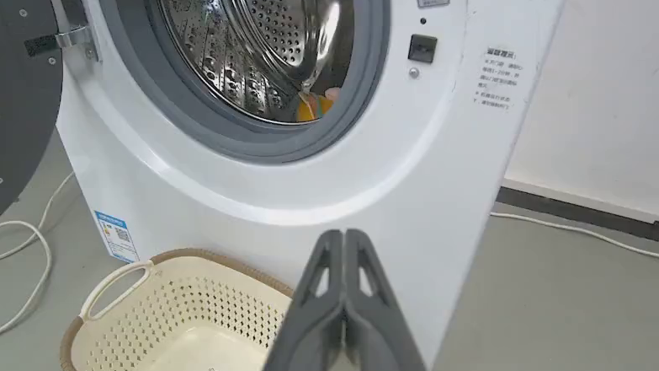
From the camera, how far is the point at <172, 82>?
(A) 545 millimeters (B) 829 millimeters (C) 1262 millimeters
A
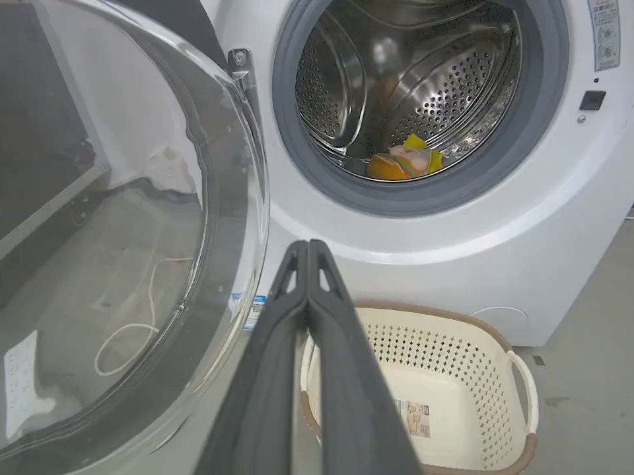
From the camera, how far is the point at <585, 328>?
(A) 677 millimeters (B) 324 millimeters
A
